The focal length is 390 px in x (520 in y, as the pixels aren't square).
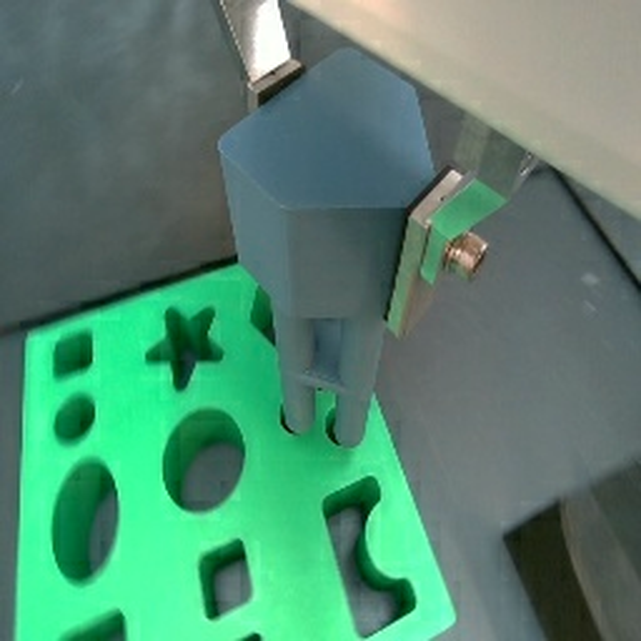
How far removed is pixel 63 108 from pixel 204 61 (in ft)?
0.395

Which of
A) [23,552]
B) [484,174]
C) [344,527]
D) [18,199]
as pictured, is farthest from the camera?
[18,199]

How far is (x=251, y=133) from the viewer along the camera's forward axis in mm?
135

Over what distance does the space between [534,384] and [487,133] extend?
1.001 ft

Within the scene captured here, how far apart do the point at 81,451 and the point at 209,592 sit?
108 millimetres

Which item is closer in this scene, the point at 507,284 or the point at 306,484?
the point at 306,484

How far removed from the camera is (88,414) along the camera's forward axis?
28.6cm

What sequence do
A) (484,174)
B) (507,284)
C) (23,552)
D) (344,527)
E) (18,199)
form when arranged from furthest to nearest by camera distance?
(507,284)
(18,199)
(344,527)
(23,552)
(484,174)

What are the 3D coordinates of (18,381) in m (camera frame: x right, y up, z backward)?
(-0.249, -0.037, -0.328)

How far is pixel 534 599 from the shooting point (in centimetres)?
26.7

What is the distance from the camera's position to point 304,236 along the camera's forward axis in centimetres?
12.7

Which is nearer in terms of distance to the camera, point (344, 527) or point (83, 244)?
point (344, 527)

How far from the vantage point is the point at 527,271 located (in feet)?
1.308

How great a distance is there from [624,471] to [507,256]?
18.2cm

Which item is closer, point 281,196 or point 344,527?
point 281,196

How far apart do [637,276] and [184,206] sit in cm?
45.7

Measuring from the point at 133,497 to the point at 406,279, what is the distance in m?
0.206

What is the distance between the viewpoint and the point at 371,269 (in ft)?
0.444

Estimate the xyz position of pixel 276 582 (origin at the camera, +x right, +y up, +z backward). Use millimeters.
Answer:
(-21, -113, -228)

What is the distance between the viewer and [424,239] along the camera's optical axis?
114 mm

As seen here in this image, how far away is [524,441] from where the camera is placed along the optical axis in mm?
321

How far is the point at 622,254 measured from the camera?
410 millimetres

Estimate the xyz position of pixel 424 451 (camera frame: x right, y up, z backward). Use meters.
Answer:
(0.090, -0.078, -0.315)
